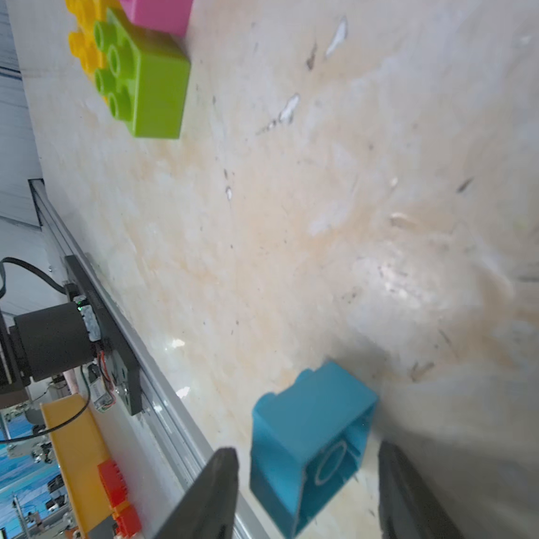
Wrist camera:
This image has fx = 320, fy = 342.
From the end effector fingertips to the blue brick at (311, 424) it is 1.9 cm.
